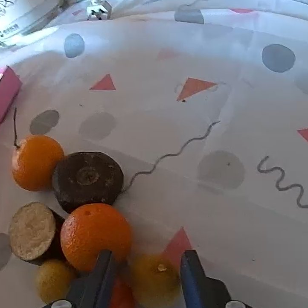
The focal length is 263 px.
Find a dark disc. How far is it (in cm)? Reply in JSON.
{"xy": [87, 180], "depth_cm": 15.4}
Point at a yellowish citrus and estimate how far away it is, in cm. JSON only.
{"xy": [155, 286], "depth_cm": 11.7}
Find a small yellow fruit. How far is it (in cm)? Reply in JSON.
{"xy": [55, 278], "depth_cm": 12.7}
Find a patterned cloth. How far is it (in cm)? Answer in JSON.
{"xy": [303, 146], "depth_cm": 15.4}
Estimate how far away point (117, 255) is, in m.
0.127
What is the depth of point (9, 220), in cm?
17.8
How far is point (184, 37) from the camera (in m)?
0.222
